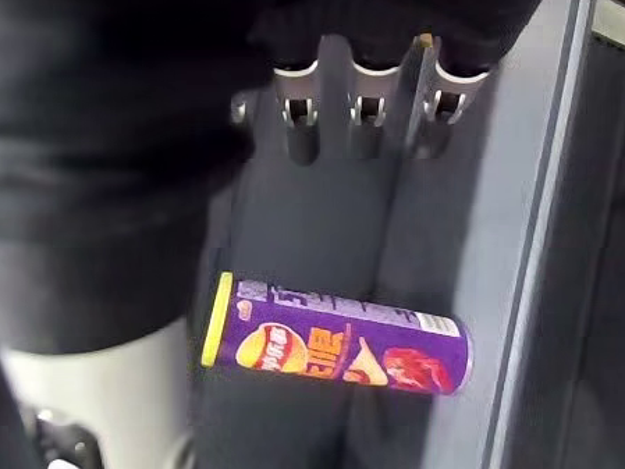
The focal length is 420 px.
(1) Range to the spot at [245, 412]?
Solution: 0.417 meters
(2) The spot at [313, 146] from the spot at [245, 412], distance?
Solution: 0.327 meters
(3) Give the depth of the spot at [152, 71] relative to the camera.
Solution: 0.048 meters
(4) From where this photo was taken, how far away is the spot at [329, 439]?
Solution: 0.434 meters
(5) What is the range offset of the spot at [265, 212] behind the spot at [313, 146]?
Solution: 0.247 meters
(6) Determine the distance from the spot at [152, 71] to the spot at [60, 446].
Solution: 0.060 meters
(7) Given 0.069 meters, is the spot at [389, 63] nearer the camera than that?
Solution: No
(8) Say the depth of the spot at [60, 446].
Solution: 0.067 meters
